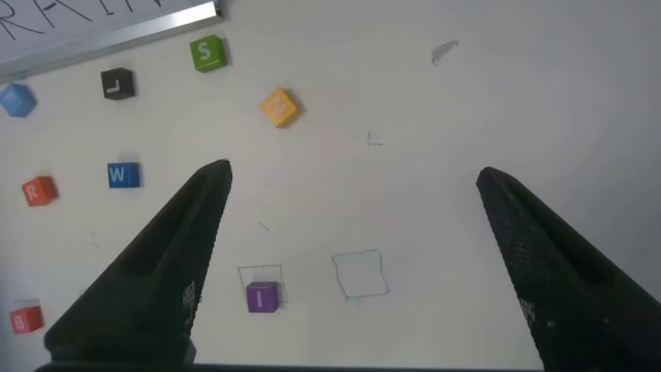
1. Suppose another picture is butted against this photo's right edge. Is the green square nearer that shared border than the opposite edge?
no
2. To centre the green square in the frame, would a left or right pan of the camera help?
left
